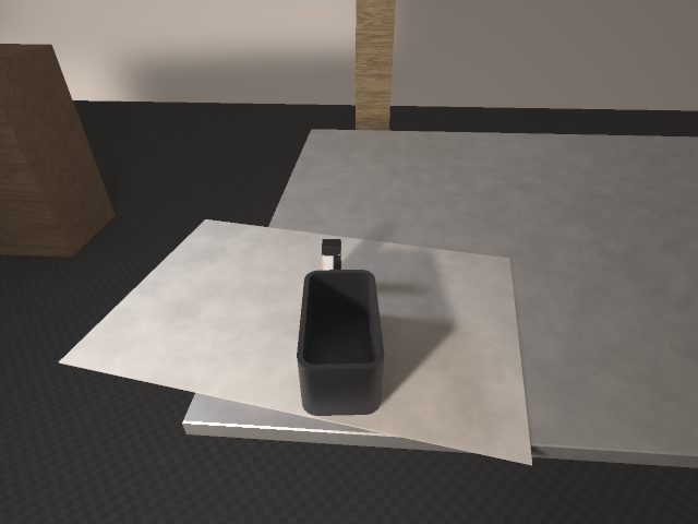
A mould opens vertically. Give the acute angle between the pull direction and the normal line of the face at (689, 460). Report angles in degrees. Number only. 88
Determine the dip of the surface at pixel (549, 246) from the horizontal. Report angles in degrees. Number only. 0
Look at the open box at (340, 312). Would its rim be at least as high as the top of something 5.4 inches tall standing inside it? Nope
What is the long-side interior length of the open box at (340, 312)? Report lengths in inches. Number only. 6.9
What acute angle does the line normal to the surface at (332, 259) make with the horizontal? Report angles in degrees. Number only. 0
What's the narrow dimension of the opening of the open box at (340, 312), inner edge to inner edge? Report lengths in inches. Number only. 3.5
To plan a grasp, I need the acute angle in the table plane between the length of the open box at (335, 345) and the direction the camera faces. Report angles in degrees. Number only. 1
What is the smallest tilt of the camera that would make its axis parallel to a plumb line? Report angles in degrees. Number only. 54
